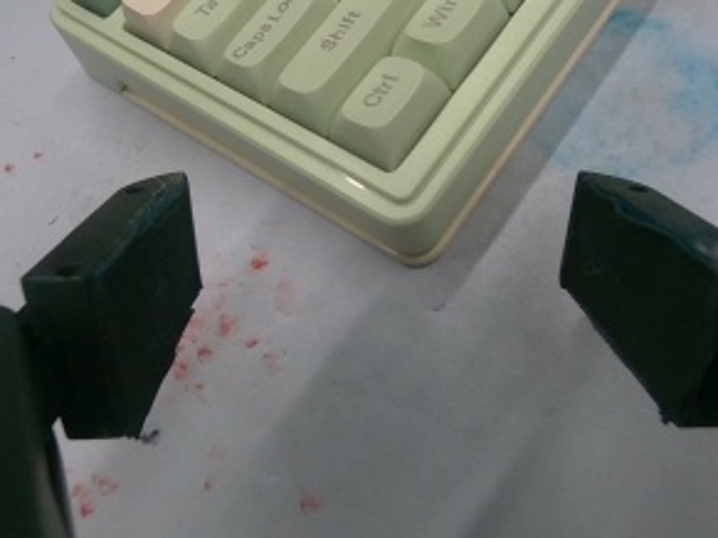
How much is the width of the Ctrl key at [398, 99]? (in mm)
about 17 mm
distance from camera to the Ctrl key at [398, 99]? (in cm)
about 11.0 cm
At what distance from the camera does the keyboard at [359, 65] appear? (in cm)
about 11.9 cm
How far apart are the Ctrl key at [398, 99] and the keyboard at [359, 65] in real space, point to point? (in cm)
about 1.5 cm
